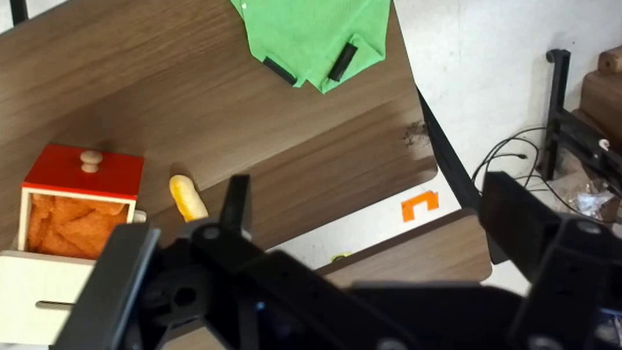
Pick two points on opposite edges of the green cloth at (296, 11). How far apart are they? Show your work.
True size ~ 17.3 cm
Endpoints: (234, 5), (387, 22)
Size in pixels = sqrt((387 - 234)**2 + (22 - 5)**2) = 154 px
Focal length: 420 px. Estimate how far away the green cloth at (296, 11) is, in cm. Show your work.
Depth = focal length * true size / size in pixels = 420 * 17.3 / 154 = 47.2 cm
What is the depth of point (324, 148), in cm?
59.1
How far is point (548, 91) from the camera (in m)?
1.539
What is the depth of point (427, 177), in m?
0.649
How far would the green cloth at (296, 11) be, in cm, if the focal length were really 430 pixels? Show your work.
Depth = focal length * true size / size in pixels = 430 * 17.3 / 154 = 48.3 cm
